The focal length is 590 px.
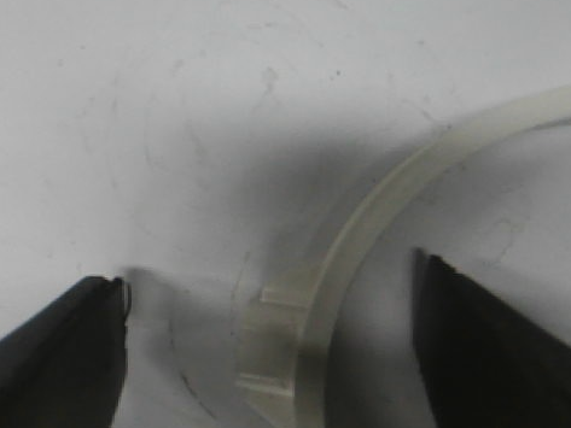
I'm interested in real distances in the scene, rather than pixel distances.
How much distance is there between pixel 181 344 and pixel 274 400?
27 millimetres

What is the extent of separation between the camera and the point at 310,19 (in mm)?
132

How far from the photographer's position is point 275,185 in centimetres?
13.3

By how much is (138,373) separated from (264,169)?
5.4 cm

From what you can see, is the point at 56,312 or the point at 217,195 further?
the point at 217,195

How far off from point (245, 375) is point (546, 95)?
8.1 centimetres

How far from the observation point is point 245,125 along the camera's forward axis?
0.133 m

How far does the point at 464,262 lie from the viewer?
0.430 feet

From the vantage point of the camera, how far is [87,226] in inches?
5.34

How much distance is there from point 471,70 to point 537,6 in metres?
0.020

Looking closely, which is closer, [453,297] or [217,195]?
[453,297]

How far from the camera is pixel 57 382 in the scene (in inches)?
3.46

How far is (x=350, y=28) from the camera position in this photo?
0.132m

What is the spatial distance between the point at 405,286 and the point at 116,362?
0.204 ft

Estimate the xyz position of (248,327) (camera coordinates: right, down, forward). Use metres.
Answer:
(-0.008, 0.024, 0.125)

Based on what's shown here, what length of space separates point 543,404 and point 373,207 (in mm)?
46

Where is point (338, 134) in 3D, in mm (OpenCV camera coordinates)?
(12, -18, 132)

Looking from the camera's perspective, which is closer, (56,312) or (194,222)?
(56,312)

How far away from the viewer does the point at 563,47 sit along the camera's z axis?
5.10 inches

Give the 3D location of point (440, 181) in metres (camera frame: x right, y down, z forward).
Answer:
(0.034, -0.007, 0.132)

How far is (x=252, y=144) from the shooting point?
0.133 m
